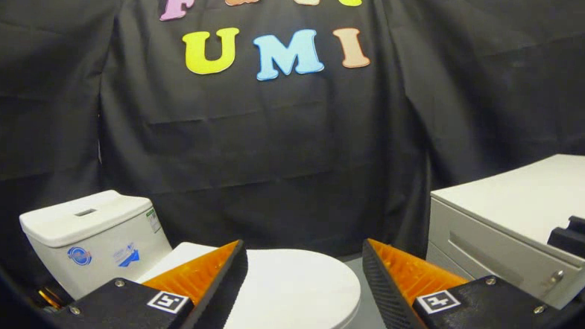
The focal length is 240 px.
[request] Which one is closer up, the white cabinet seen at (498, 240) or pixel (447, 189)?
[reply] white cabinet seen at (498, 240)
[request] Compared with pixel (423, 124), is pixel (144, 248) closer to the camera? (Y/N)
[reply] Y.
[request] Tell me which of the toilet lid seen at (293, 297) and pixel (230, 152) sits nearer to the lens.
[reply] toilet lid seen at (293, 297)
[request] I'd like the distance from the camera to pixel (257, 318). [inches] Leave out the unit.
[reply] 12
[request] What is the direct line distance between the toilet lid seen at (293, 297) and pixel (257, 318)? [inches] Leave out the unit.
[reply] 3
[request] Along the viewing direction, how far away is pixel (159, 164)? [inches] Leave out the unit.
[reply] 43
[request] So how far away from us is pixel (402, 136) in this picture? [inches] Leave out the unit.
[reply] 47
